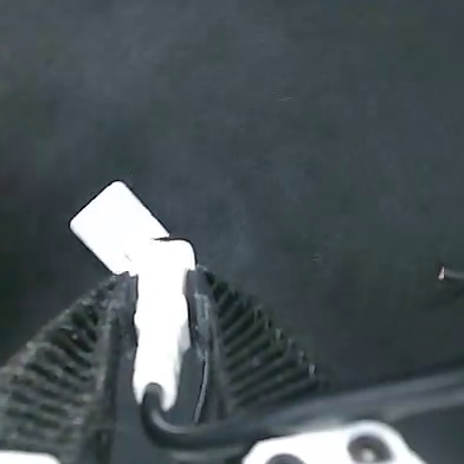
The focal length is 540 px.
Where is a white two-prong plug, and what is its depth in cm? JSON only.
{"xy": [161, 315], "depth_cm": 12.2}
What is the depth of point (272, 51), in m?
0.28
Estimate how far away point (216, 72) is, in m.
0.28
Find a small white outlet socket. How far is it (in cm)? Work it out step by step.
Location: (110, 221)
Endpoints: (94, 254), (144, 205)
Size in pixels = sqrt((144 - 94)^2 + (254 - 205)^2) = 70 px
Physical size ≈ 3.3 cm
Depth = focal length * physical size / size in pixels = 540 * 3.3 / 70 = 25.5 cm
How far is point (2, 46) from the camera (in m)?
0.26
